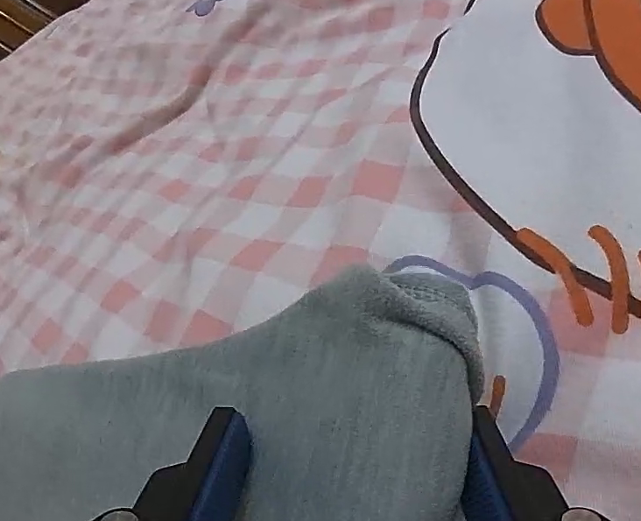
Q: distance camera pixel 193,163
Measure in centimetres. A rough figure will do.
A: 29 cm
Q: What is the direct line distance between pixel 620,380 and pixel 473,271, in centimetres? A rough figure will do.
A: 5 cm
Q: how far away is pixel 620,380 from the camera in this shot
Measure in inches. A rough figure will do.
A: 4 in
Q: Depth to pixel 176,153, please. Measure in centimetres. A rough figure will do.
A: 31 cm
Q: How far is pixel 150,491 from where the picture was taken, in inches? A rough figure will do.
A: 3 in
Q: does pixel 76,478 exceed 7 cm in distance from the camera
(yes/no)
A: Yes
